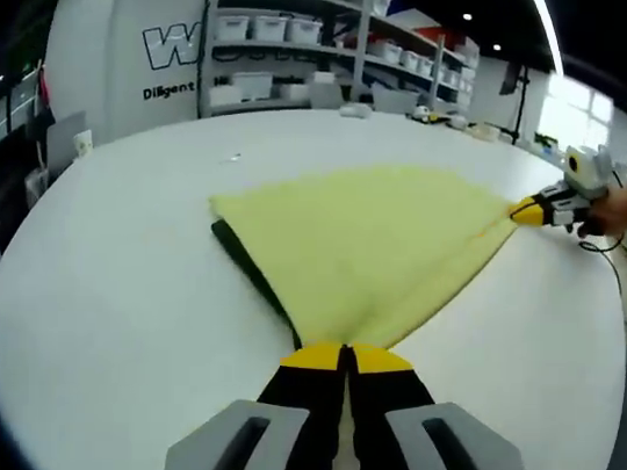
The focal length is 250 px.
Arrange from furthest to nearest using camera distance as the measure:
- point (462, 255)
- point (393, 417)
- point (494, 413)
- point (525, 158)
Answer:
point (525, 158)
point (462, 255)
point (494, 413)
point (393, 417)

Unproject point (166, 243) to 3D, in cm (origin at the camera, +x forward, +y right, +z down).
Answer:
(19.1, -13.1, 0.7)

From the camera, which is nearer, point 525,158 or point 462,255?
point 462,255

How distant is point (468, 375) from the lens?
0.102 meters

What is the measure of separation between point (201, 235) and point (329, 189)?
14.8 cm

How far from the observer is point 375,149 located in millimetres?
474

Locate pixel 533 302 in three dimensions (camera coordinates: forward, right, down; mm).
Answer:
(141, 185, 58)

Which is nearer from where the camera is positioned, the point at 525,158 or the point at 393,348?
the point at 393,348

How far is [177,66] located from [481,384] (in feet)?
8.972

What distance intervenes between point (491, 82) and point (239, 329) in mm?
6354

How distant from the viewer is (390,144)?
1.742ft

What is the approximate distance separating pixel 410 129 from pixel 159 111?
2.281 metres

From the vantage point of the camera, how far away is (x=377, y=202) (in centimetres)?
26.1

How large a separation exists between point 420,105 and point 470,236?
3763 millimetres

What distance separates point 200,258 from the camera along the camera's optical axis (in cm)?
17.8

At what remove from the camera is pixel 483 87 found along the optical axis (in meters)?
3.831

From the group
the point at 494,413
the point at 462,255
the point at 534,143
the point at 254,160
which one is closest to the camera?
the point at 494,413

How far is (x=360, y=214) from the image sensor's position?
23.7 cm

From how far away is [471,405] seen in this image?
87 mm

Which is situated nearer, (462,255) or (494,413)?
(494,413)

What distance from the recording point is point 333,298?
143 millimetres

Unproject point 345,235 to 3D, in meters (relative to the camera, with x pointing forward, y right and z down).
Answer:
(0.203, 0.026, 0.000)
